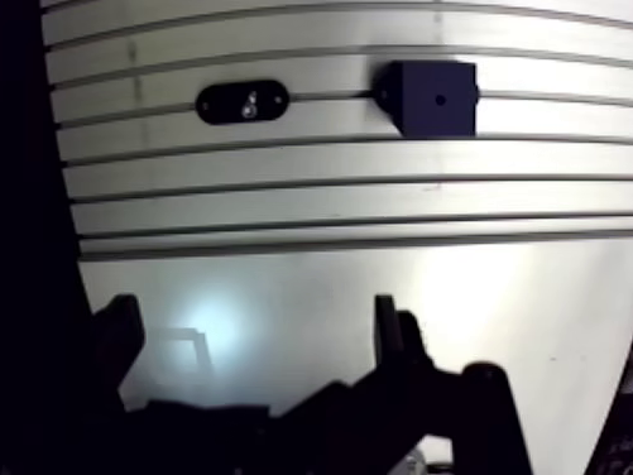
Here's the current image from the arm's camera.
Input: How far is pixel (x=533, y=43) from me, looking through this camera in metres?
Output: 0.485 metres.
Input: depth from camera for pixel (x=324, y=185)
I need it in metres.
Output: 0.563 metres.
Input: Depth estimate for pixel (x=470, y=51), please. I need it in metres.
Output: 0.498 metres.
Input: distance camera pixel (x=201, y=253)
I need it in metres.
Output: 0.587 metres.
